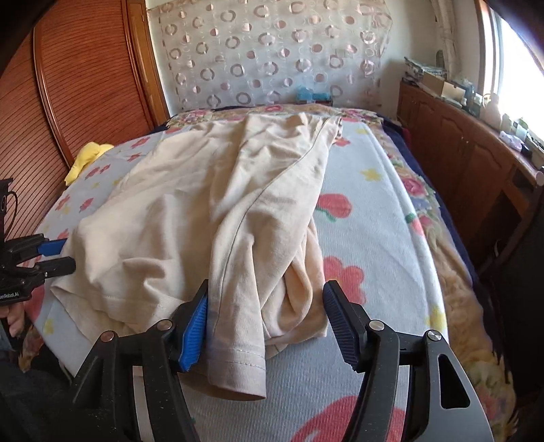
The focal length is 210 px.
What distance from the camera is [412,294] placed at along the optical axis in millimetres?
121

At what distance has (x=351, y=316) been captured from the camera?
80 millimetres

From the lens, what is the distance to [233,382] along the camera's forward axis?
2.91 inches

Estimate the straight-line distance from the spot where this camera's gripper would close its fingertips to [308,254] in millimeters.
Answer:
31

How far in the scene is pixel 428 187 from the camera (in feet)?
2.203

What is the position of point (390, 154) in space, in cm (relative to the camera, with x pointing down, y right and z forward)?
(-36.1, 56.2, 83.1)

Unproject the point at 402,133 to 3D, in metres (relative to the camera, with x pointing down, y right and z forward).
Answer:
(-0.582, 0.780, 0.976)

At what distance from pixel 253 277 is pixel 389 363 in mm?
75

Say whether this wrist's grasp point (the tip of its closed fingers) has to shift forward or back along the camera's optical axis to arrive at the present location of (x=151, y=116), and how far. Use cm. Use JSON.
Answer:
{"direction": "forward", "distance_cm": 97.0}

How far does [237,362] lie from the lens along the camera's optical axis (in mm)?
79

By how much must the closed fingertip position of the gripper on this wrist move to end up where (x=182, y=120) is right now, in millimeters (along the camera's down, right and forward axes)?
(-807, -612, 1095)

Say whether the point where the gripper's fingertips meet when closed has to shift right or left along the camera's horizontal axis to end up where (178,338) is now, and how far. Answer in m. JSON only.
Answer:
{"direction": "left", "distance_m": 0.037}

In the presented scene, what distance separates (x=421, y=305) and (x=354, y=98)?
2026 millimetres

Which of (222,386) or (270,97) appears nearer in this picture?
(222,386)

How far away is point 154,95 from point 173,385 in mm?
2424

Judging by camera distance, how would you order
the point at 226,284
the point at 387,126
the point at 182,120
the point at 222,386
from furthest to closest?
the point at 182,120, the point at 387,126, the point at 226,284, the point at 222,386

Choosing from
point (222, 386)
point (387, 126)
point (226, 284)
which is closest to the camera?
point (222, 386)

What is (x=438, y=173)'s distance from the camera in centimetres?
106.7

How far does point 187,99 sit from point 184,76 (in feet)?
0.889

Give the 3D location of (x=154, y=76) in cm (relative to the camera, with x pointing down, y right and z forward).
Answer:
(-158.8, -119.5, 146.6)

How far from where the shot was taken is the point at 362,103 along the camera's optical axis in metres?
1.563

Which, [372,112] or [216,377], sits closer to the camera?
[216,377]

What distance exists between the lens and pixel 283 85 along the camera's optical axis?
1.602 meters

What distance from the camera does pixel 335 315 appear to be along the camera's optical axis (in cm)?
9.2

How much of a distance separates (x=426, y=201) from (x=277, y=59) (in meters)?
1.700

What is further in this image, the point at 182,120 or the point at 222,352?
the point at 182,120

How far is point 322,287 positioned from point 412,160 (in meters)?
1.031
